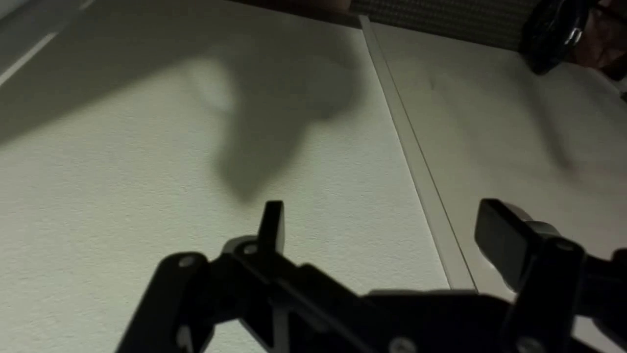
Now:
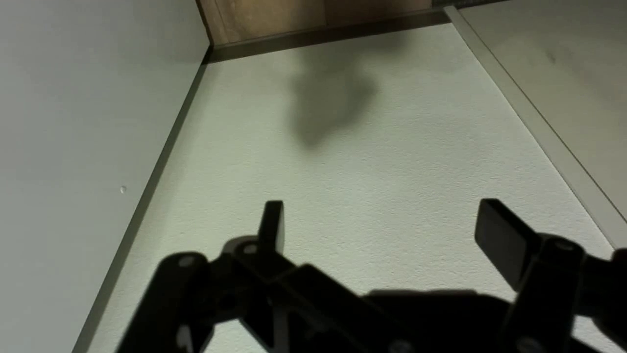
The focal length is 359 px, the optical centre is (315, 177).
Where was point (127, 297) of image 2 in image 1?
out of view
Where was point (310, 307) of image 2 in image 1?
on the gripper
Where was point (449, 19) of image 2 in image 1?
[361, 26]
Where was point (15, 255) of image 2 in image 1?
out of view
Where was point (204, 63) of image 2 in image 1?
out of view
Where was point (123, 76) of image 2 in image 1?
out of view
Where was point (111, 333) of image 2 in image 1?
out of view
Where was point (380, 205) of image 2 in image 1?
hidden
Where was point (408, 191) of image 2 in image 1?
hidden
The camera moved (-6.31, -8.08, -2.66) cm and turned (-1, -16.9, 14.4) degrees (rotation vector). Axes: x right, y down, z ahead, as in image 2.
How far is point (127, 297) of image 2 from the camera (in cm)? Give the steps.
Match in image 1: out of view, so can't triangulate
Estimated depth ≈ 55.3 cm
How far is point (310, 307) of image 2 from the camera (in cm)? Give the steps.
Match in image 1: it moves with the camera, so can't triangulate
Estimated depth ≈ 8.3 cm
